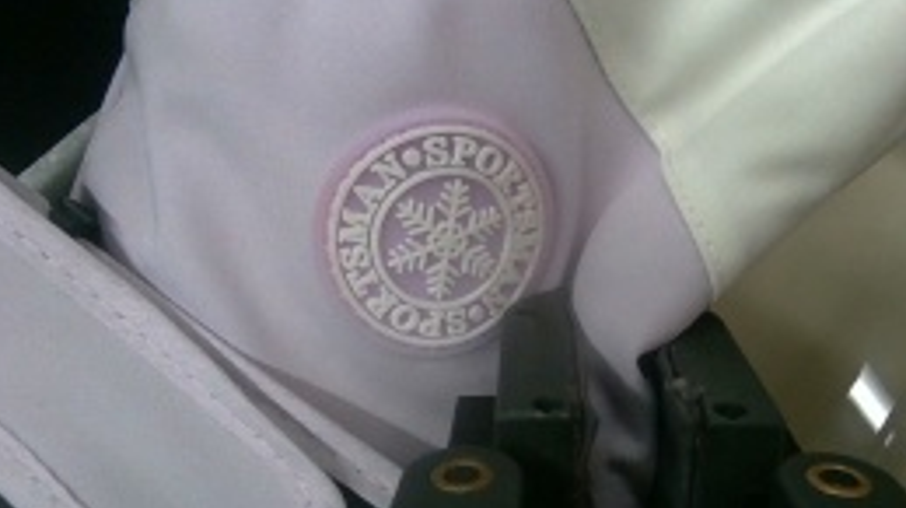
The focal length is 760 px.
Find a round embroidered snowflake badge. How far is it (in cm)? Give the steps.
Position in the image: (439, 232)
Edges: (437, 124), (437, 345)
Span in pixels = 345 - 124 = 221 px
Physical span ~ 2.6 cm
Depth = focal length * physical span / span in pixels = 760 * 2.6 / 221 = 8.9 cm
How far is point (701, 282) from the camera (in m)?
0.09
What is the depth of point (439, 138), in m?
0.08
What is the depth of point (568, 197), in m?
0.09
